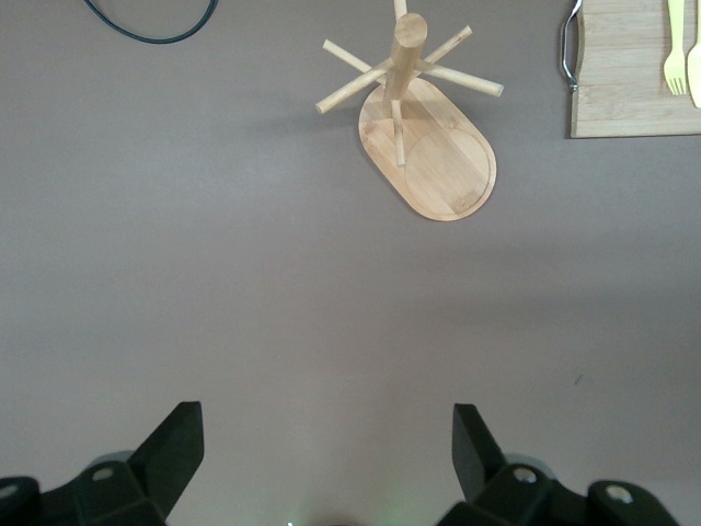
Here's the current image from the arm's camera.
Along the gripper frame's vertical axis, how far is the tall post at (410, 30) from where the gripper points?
up: 0.221 meters
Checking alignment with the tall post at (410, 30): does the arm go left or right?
right
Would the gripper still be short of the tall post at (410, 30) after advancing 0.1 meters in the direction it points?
yes
